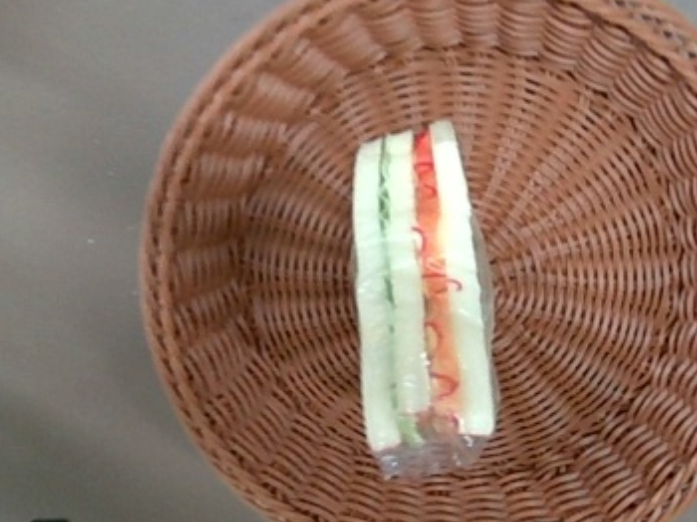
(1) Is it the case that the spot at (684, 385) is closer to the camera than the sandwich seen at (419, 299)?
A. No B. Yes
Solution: A
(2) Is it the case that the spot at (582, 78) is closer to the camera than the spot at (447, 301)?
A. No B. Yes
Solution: A
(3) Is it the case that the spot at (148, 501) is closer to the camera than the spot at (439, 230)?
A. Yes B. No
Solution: B
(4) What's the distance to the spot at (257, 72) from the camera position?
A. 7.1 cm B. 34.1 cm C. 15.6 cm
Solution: B
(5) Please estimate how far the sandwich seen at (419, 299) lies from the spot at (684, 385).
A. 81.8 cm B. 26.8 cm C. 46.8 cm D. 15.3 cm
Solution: D
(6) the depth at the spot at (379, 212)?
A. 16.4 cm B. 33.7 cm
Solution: B
